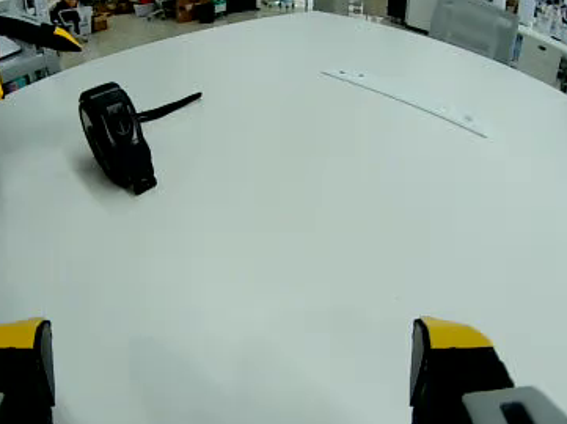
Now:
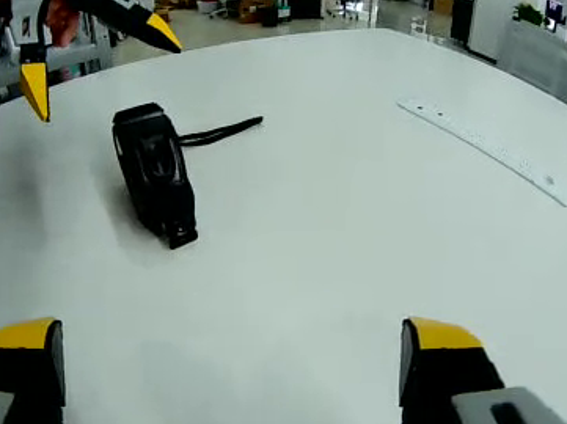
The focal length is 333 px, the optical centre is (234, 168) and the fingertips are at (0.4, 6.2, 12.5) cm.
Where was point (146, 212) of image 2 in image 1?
[113, 170]
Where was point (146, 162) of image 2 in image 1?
[110, 124]
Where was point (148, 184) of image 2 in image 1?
[113, 144]
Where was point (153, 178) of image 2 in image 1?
[117, 137]
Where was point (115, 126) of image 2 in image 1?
[82, 103]
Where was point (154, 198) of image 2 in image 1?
[118, 157]
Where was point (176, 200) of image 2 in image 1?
[136, 157]
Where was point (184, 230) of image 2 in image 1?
[145, 178]
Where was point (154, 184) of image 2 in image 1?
[118, 143]
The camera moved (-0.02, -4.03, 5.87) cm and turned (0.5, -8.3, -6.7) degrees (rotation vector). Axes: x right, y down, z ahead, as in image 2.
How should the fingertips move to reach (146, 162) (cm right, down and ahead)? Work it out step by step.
Match in image 1: (110, 124)
Lens distortion: too large to triangulate
Depth by eye ≈ 22.8 cm
Right of the camera ≈ -6.2 cm
Down from the camera ≈ -0.4 cm
From the fingertips = (right, down, depth) − fingertips = (-6.2, -0.4, 22.8) − (0.4, 6.2, 12.5) = (-6.6, -6.6, 10.3) cm
Between the fingers? no
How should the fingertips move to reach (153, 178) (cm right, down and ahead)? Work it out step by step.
Match in image 1: (117, 137)
Lens distortion: small
Corrected for the turn = (117, 137) rotated by (-0.5, 8.3, 6.7) degrees = (173, 131)
Shift in y = 131 − 178 = -47 px
Pixels from centre = 131 − 168 = -37 px
Depth = (focal length × move down − pixels from centre × move ahead) / shift = (333 × (-4.03) − (-37) × 5.87) / (-47) = (-1341.99 − (-217.19)) / (-47) = -1124.8 / (-47) = 23.9 cm
Right of the camera ≈ -6.0 cm
Down from the camera ≈ 0.7 cm
From the fingertips = (right, down, depth) − fingertips = (-6.0, 0.7, 23.9) − (0.4, 6.2, 12.5) = (-6.4, -5.5, 11.4) cm
Between the fingers? no
